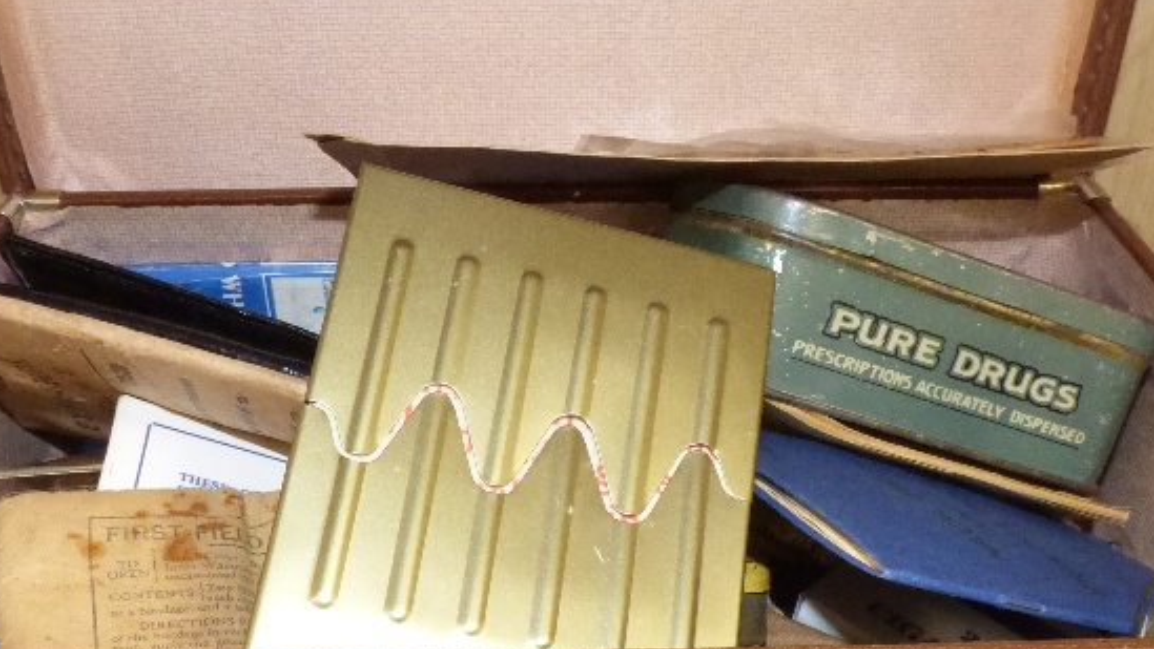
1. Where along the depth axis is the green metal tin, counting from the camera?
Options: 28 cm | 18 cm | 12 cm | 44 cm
44 cm
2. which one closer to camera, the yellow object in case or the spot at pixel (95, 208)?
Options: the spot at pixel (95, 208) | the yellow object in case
the yellow object in case
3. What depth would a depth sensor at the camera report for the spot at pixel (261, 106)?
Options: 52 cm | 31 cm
52 cm
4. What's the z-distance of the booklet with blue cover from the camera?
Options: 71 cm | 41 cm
41 cm
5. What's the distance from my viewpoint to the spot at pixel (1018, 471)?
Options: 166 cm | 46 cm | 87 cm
46 cm
